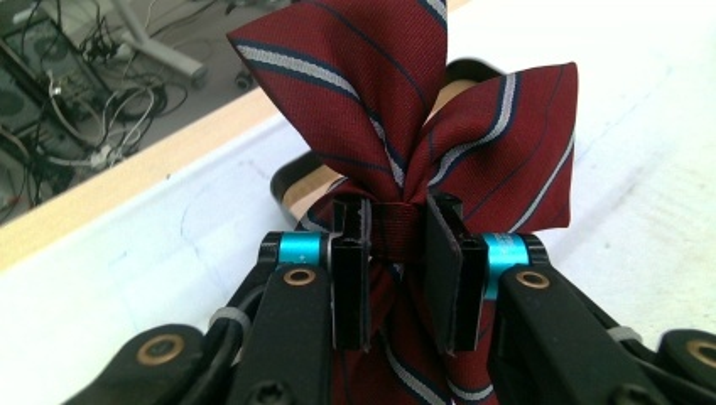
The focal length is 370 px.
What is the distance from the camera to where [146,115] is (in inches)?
53.09

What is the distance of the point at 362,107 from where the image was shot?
0.087 m

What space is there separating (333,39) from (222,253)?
20.1 centimetres

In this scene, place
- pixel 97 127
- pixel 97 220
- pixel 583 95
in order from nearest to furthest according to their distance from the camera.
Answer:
pixel 97 220
pixel 583 95
pixel 97 127

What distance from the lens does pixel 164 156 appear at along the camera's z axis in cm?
33.3

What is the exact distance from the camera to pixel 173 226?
0.874 feet

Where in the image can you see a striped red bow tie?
(397, 127)

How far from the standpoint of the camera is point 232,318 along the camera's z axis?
0.064 metres

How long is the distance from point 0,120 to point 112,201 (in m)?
1.125

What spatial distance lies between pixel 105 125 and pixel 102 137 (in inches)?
2.58

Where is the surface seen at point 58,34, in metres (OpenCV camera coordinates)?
(-0.976, -0.546, 1.183)

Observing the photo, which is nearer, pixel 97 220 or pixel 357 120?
pixel 357 120

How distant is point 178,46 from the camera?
1.620 m

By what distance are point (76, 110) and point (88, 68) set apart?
0.513 feet

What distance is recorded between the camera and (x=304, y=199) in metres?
0.256

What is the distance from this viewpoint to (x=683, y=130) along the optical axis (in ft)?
0.907

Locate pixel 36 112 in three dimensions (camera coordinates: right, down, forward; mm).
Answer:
(-967, -271, 1092)

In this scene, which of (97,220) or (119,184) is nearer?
(97,220)
